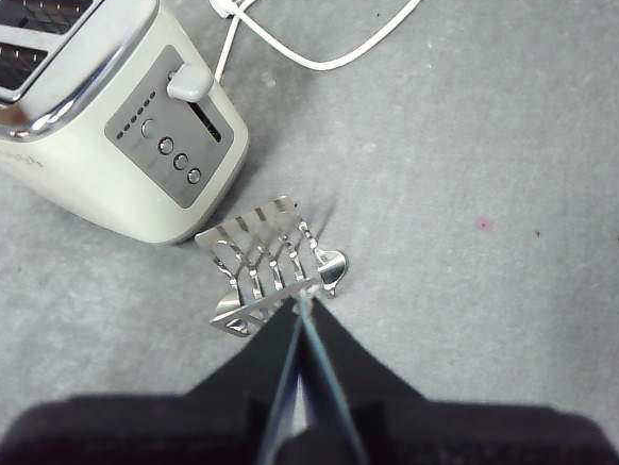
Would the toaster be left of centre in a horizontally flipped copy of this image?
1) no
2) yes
1)

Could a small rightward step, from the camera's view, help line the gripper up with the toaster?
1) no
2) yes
1)

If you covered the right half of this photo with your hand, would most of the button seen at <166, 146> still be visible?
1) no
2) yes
2)

